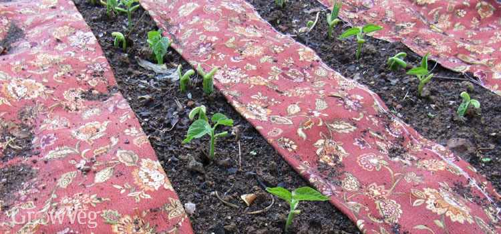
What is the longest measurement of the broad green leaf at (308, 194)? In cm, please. 5.1cm
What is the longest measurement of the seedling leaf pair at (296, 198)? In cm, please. 8.2cm
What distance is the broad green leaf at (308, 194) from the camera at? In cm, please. 67.7cm
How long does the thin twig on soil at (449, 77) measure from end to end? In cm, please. 7.7cm
